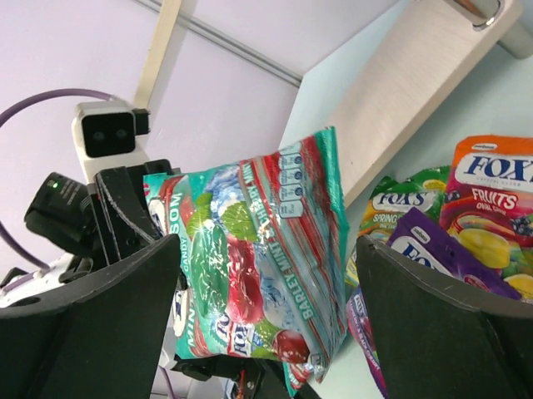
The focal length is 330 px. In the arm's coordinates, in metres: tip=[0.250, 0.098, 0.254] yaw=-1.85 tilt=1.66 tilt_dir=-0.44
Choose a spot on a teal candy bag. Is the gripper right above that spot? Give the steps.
Teal candy bag: at (260, 224)
Going straight down, the gripper lands at: (314, 256)
Error right in the picture ≈ -0.009 m
Error up in the picture ≈ 0.016 m
Picture right, in the arm's axes = (cos(yaw), sin(yaw)) = (cos(-1.85), sin(-1.85)) = (-0.276, -0.961)
Picture up, in the arm's axes = (-sin(yaw), cos(yaw)) = (0.961, -0.276)
Move = error right × picture right + error up × picture up = -0.009 × (-0.276, -0.961) + 0.016 × (0.961, -0.276) = (0.018, 0.004) m
New position = tip + move = (0.250, 0.098) + (0.018, 0.004) = (0.268, 0.102) m
Length of the move = √(0.018² + 0.004²) = 0.018 m
Lined up (within 0.02 m)? 0.018 < 0.02, so yes
